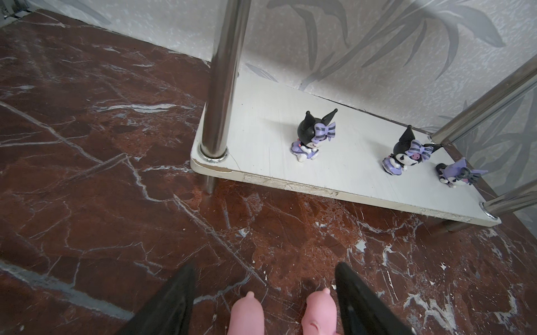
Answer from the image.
To bring the paler purple figurine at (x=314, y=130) horizontally closer to the lilac bow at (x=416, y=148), is moving it rightward in the image the wrong way? no
If the pink pig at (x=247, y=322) and the lilac bow traded places, would the pink pig end up to the right or left of the lilac bow? right
